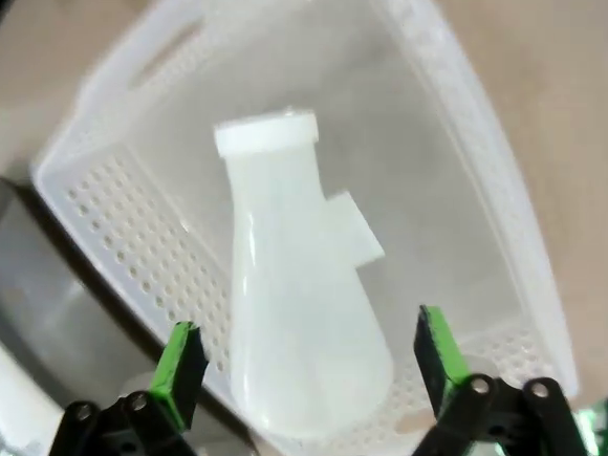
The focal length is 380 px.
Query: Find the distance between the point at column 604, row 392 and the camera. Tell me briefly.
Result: About 28.5 centimeters.
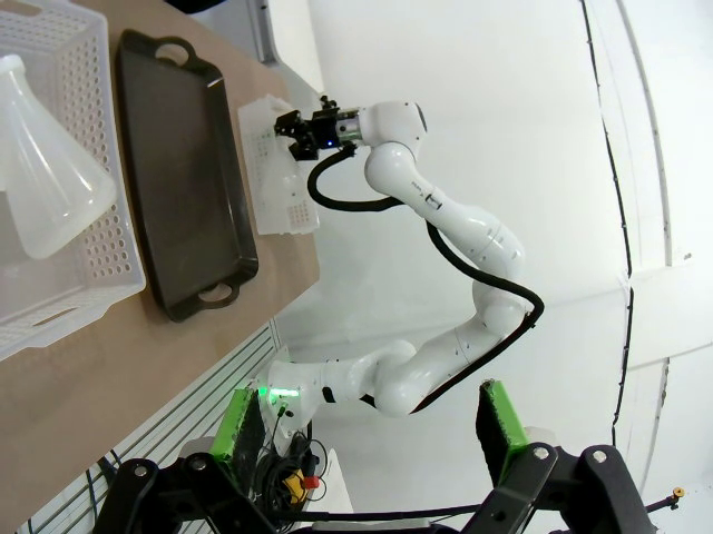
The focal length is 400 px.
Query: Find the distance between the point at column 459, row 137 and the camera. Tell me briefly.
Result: About 156.7 centimeters.
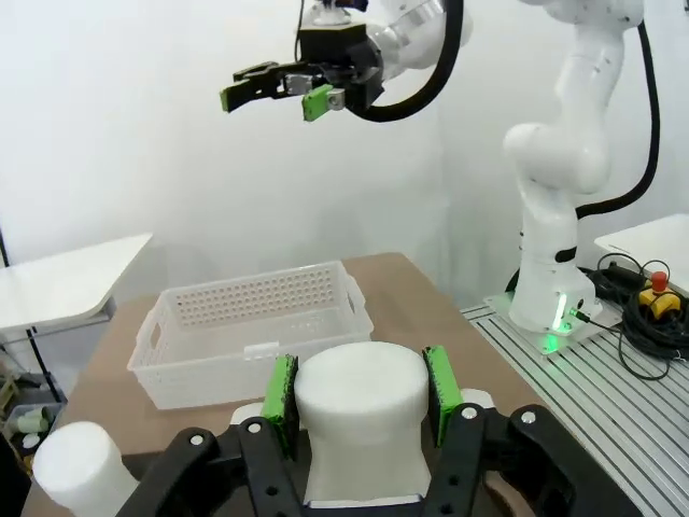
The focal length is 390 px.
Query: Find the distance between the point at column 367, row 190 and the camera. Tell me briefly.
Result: About 146.4 centimeters.
